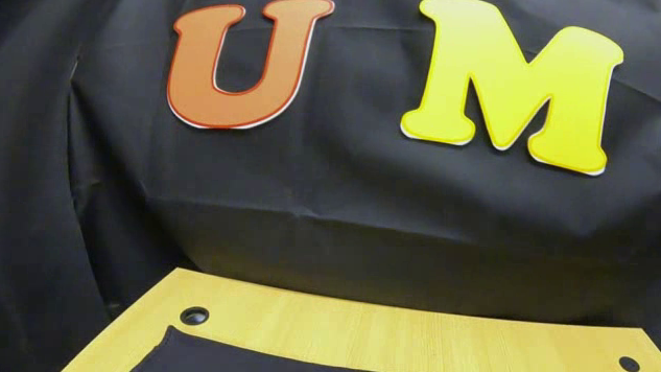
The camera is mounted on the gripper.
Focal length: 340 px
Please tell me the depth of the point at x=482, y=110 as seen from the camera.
Depth: 46.6 centimeters.
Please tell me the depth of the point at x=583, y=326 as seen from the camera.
Depth: 52.5 centimeters.
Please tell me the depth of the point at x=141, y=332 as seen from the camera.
Depth: 45.8 centimeters.
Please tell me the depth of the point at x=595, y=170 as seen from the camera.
Depth: 43.6 centimeters.
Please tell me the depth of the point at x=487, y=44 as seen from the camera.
Depth: 44.3 centimeters.
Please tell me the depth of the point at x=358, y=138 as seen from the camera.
Depth: 53.2 centimeters.
